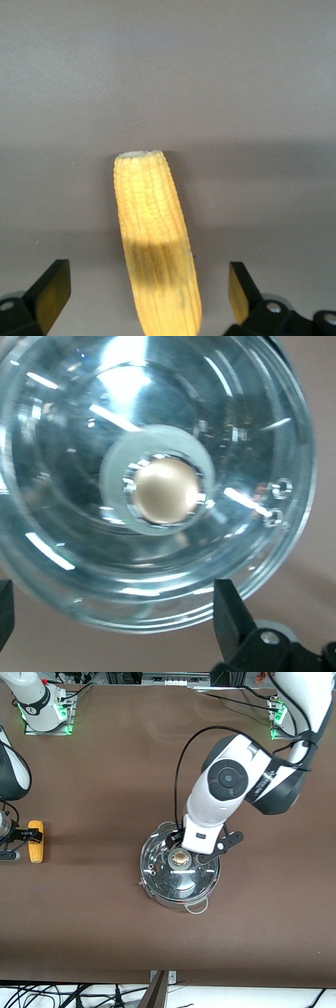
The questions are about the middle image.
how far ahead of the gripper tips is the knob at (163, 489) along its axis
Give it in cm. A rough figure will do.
3 centimetres
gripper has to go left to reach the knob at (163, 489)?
no
